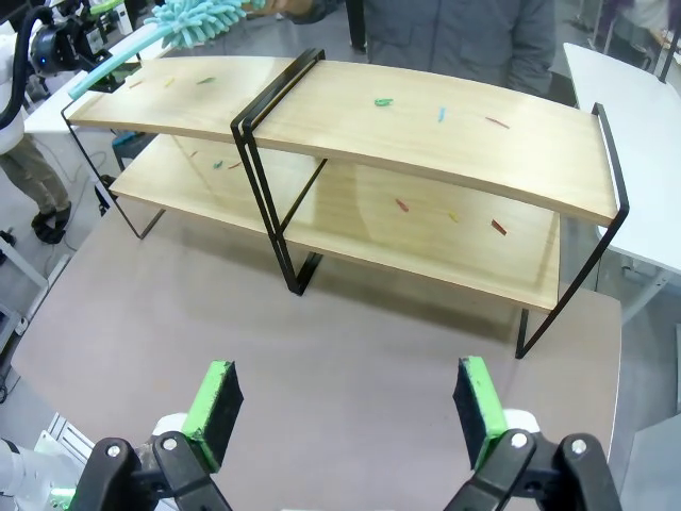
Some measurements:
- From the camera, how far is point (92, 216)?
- 208.8cm
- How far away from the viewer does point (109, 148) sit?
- 238.3cm
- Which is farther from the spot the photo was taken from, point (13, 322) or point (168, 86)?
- Point (13, 322)
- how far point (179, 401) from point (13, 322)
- 186.0cm
